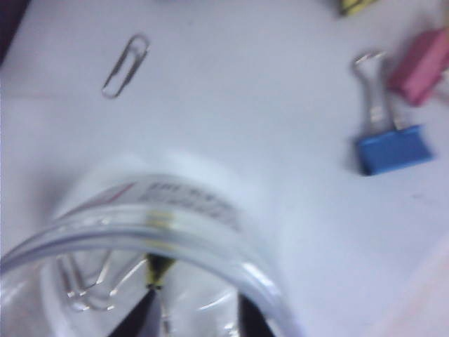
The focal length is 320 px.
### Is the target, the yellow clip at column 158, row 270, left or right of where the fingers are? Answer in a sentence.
Relative to the end effector, the yellow clip at column 158, row 270 falls on the left.

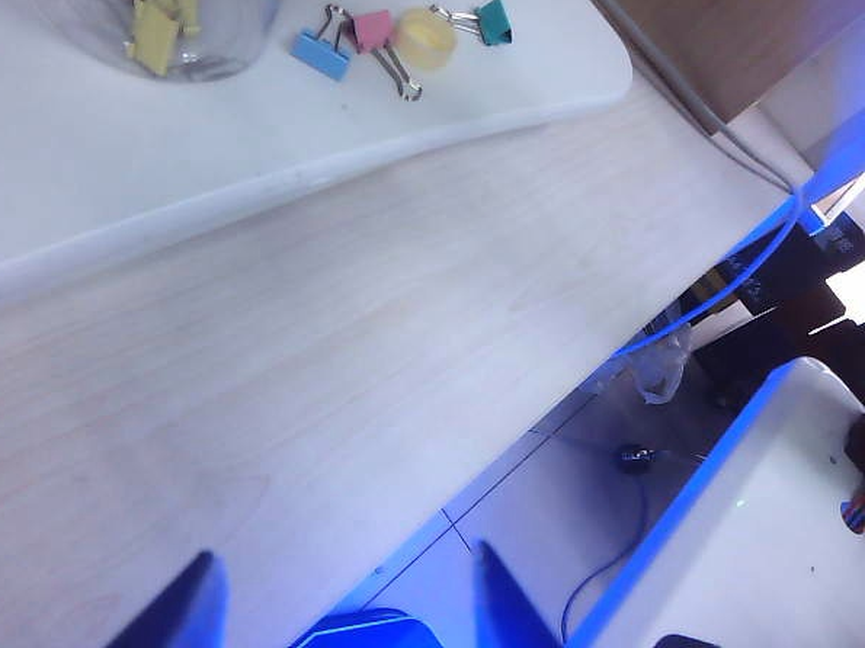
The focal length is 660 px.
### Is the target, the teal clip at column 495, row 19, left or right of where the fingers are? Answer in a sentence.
Relative to the end effector, the teal clip at column 495, row 19 falls on the right.

